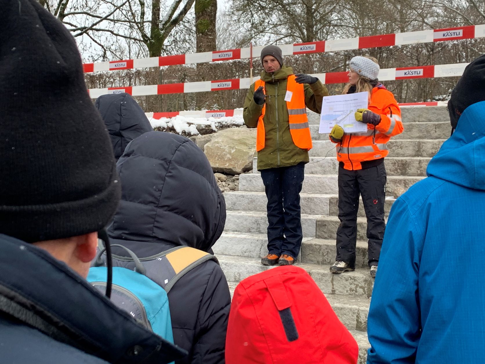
(1) If I'm looking through this camera, how far away is the spot at [14, 132]?
Solution: Depth: 1.81 metres.
(2) Identify the one closer to the camera: the spot at [62, 308] or the teal backpack located at [145, 286].
Solution: The spot at [62, 308] is nearer.
(3) From this vantage point, how far off is the spot at [41, 108]?
Solution: 1.83 metres.
(4) How far does the camera sit from the spot at [71, 106]?
Solution: Close to 1.86 metres.
(5) The spot at [41, 108] to the teal backpack located at [145, 286], how far?
Solution: Roughly 0.71 metres in a straight line.
(6) I want to know how far the spot at [14, 132] is from the spot at [62, 308].
Solution: Straight line: 0.44 metres.
